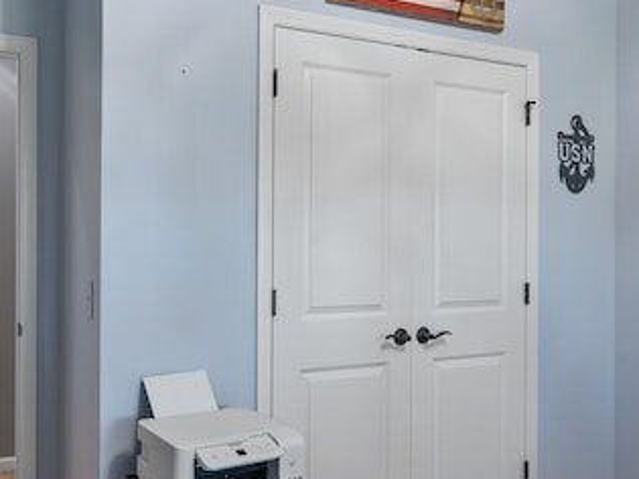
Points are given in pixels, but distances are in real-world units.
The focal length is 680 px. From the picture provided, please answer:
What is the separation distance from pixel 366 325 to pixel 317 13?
1186 millimetres

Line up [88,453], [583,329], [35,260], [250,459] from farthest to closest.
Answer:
[583,329] → [35,260] → [88,453] → [250,459]

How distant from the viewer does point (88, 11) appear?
2.30 m

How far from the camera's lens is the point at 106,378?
2102mm

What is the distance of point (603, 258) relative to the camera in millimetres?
3396

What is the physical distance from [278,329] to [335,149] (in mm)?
707

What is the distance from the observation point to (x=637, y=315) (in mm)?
3327

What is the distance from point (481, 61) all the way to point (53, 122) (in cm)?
181

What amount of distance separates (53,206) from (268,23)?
1.16 metres

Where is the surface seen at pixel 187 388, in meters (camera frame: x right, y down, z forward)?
(-0.43, 0.49, 2.18)

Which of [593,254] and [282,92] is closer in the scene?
[282,92]

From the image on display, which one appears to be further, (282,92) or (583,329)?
(583,329)

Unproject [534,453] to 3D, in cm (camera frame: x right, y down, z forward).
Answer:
(93, 94, 312)

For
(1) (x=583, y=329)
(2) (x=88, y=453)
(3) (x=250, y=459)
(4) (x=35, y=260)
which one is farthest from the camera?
(1) (x=583, y=329)

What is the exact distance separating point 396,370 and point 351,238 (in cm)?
56

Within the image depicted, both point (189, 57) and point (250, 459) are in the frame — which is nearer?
point (250, 459)

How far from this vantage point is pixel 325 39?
8.44 feet

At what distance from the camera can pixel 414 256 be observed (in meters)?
2.78

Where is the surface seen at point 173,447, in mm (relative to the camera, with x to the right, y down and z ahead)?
(-401, 568, 1823)

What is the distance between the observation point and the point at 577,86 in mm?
3312

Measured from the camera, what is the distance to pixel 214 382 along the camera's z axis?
232cm

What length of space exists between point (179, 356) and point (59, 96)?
49.7 inches

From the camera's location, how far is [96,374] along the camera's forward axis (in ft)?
6.99
